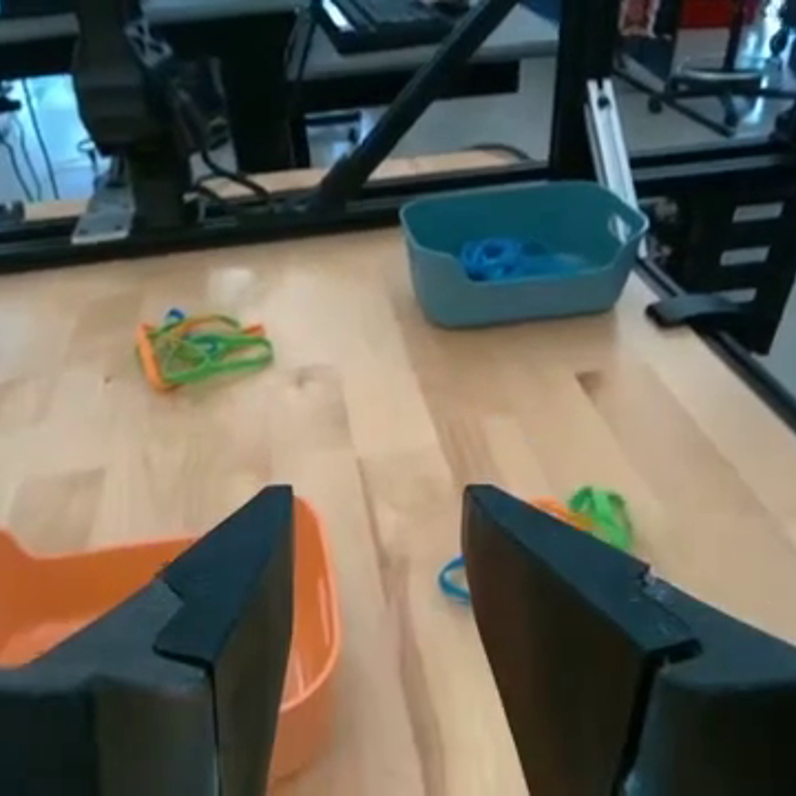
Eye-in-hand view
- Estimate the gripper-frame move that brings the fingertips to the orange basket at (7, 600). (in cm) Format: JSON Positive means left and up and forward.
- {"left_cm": 14.0, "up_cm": -12.4, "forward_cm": 15.7}
